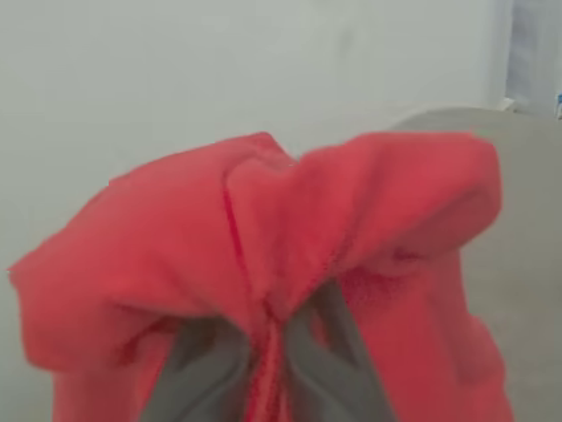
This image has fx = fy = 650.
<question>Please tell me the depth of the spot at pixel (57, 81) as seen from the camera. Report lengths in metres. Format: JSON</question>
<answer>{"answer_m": 0.512}</answer>
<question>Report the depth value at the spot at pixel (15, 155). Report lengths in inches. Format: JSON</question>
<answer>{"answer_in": 19.9}</answer>
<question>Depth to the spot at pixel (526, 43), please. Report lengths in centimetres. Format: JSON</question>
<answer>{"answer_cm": 102.5}</answer>
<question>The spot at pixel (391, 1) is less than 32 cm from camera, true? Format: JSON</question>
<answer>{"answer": false}</answer>
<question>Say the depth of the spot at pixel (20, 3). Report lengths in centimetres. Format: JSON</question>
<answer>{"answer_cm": 47.5}</answer>
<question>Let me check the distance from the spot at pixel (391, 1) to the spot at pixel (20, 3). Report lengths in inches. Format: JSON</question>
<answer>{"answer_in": 17.2}</answer>
